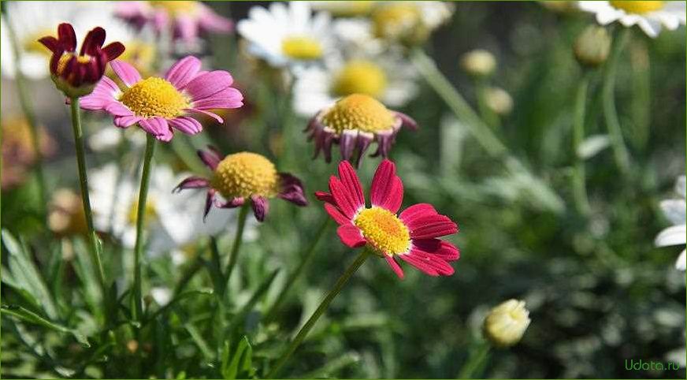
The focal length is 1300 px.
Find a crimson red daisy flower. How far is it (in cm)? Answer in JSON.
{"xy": [389, 224], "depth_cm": 27.5}
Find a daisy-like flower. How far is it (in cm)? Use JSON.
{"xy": [165, 97], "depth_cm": 27.7}
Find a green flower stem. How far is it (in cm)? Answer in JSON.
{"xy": [87, 196], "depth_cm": 26.7}
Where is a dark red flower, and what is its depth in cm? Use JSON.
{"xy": [81, 63], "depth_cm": 25.5}
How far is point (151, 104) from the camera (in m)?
0.276
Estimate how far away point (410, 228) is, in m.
0.280
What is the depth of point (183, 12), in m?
0.387
